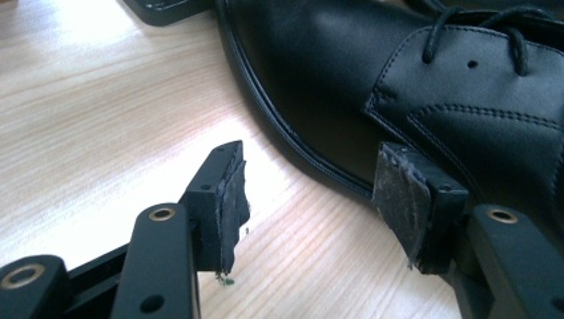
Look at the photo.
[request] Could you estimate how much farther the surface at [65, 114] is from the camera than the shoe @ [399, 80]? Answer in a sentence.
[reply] Compared with the shoe @ [399, 80], the surface at [65, 114] is farther from the lens by 2.2cm.
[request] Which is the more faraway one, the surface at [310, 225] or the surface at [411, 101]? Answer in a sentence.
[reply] Between the surface at [310, 225] and the surface at [411, 101], the more distant from the lens is the surface at [310, 225].
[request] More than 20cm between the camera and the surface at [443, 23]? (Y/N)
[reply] N
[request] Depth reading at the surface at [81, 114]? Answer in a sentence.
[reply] The surface at [81, 114] sits 15.3cm from the camera.
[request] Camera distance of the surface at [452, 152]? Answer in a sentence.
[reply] The distance from the camera to the surface at [452, 152] comes out to 12.1cm.
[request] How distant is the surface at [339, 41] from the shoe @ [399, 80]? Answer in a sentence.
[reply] The 3D distance between the shoe @ [399, 80] and the surface at [339, 41] comes to 3.5cm.
